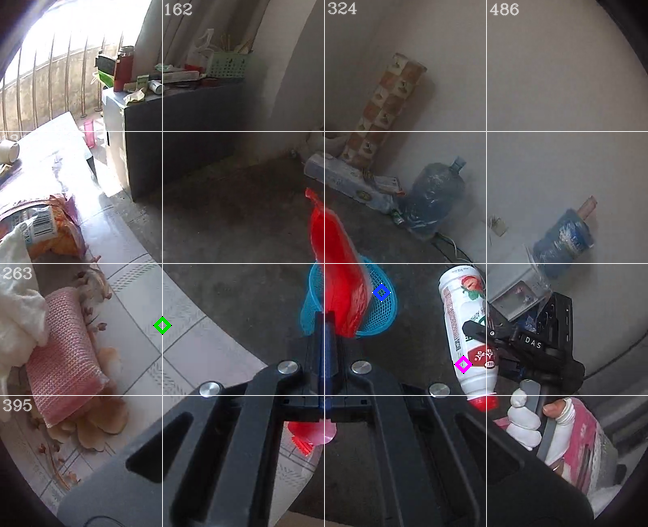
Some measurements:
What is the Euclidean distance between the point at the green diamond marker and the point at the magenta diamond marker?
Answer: approx 31.1cm
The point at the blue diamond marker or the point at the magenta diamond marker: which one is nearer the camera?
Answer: The point at the magenta diamond marker is closest.
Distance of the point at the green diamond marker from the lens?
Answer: It's 17.3cm away.
